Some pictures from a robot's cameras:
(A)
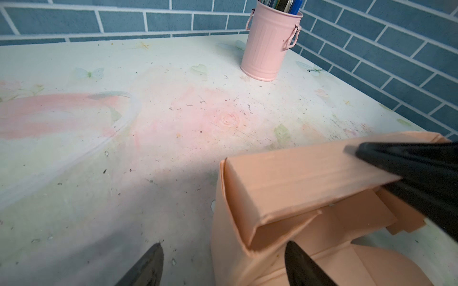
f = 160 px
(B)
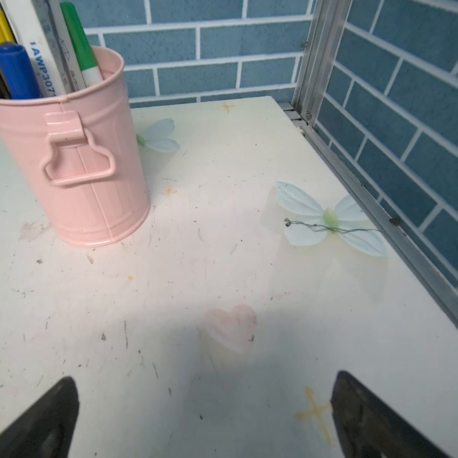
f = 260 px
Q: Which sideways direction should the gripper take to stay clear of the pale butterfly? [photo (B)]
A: Left
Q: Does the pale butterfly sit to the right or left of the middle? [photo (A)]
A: Left
